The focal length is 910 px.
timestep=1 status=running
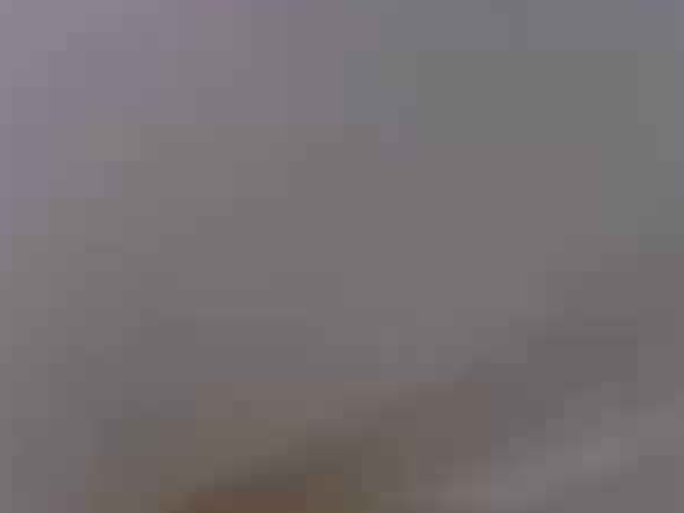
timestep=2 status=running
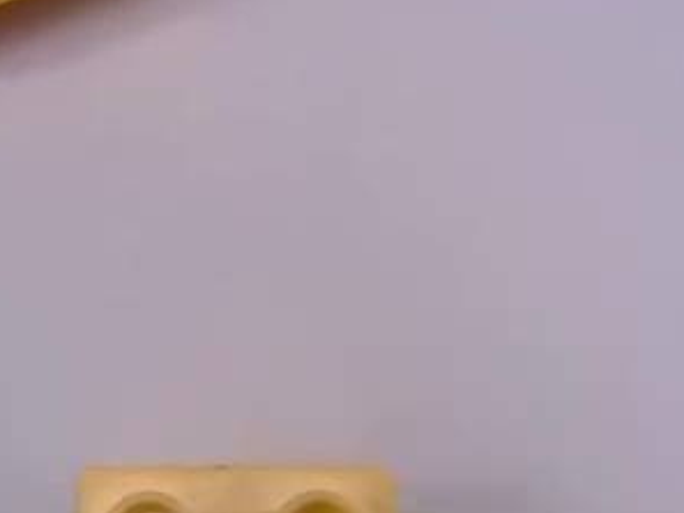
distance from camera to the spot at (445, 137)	137 mm.
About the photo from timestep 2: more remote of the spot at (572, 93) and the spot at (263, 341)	The spot at (572, 93).
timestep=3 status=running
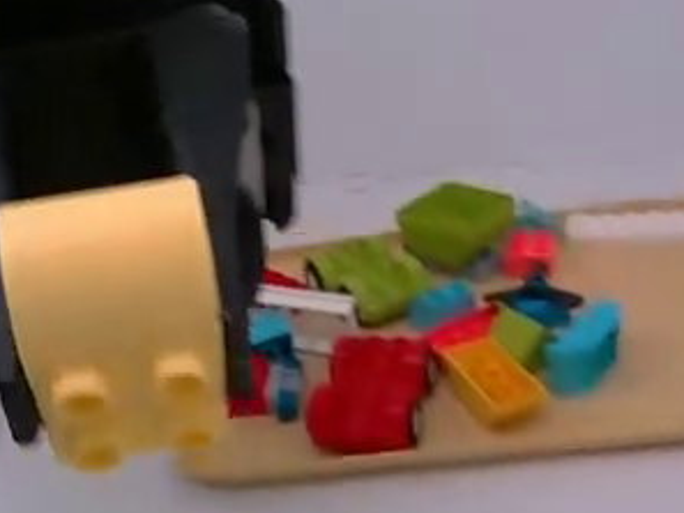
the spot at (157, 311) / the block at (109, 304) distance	7 mm.
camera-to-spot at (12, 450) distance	546 mm.
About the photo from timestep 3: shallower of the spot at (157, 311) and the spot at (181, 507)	The spot at (157, 311).
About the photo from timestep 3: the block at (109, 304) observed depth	131 mm.
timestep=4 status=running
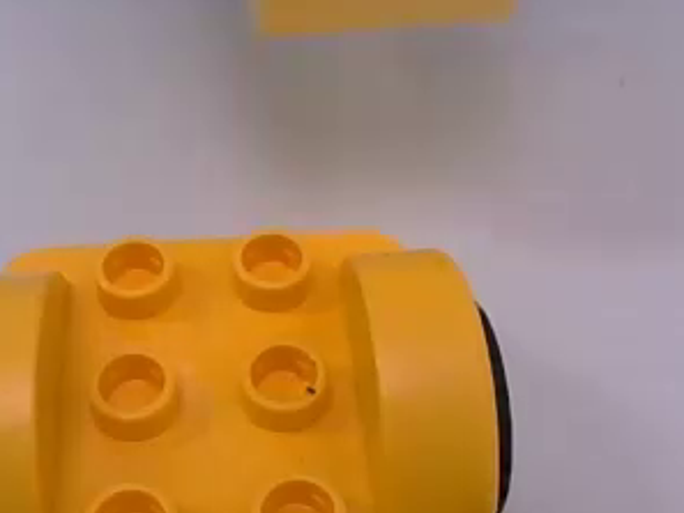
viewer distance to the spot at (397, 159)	150 mm.
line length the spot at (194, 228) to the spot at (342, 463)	57 mm.
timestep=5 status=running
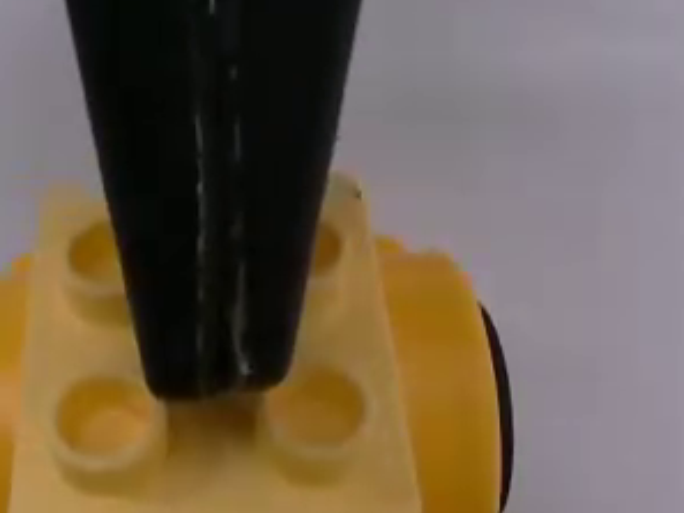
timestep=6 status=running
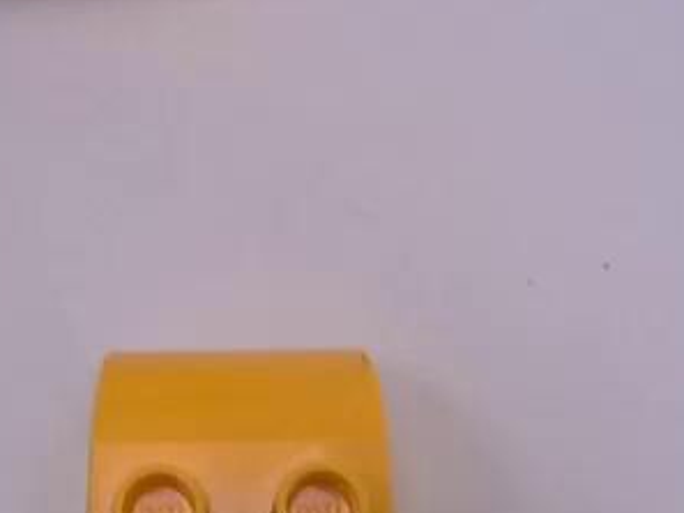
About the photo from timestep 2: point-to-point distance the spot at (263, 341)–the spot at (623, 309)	49 mm.
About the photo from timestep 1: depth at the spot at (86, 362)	88 mm.
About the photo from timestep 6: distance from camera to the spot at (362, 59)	142 mm.
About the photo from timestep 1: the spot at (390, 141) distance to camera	78 mm.
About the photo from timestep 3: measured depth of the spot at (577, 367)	519 mm.
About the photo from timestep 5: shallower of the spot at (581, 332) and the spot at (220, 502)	The spot at (220, 502).
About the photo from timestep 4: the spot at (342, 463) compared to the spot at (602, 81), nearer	The spot at (342, 463).
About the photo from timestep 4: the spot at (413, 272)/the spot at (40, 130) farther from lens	The spot at (40, 130).
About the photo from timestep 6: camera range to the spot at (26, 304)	118 mm.
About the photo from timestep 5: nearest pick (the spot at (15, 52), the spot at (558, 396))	The spot at (558, 396).
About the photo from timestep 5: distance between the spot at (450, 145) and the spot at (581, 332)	40 mm.
